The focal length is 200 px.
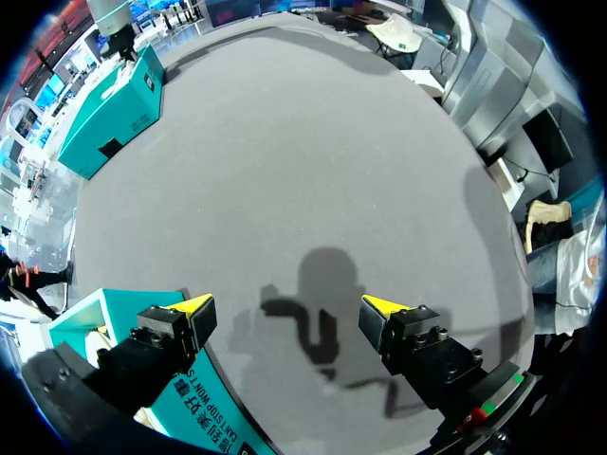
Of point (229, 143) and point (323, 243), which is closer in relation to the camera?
point (323, 243)

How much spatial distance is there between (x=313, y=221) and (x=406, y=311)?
192 millimetres

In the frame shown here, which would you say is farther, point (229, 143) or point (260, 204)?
point (229, 143)

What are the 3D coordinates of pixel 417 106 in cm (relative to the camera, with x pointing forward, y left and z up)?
(31.6, -25.8, 25.8)

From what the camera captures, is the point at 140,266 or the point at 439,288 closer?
the point at 439,288

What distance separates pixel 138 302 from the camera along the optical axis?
148 millimetres

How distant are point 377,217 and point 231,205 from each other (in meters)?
0.203

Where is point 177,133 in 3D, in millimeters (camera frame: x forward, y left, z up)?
(321, 242, 190)

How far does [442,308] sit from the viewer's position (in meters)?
0.217

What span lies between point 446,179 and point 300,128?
0.266 m

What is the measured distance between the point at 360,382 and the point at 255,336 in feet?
0.511

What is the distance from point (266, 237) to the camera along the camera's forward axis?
0.843 ft

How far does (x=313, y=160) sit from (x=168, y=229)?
0.247m

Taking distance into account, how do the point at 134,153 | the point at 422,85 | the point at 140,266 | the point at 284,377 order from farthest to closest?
1. the point at 422,85
2. the point at 134,153
3. the point at 140,266
4. the point at 284,377

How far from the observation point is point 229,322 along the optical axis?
0.749 feet

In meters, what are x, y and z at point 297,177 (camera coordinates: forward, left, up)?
(0.278, 0.000, 0.070)

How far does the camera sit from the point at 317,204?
26.6 cm

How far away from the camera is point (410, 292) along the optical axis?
0.228 metres

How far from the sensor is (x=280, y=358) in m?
0.214

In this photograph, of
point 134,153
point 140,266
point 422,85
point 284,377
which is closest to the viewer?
point 284,377

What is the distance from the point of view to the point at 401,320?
69 millimetres

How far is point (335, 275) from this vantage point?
24.0 cm

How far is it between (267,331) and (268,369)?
0.055m
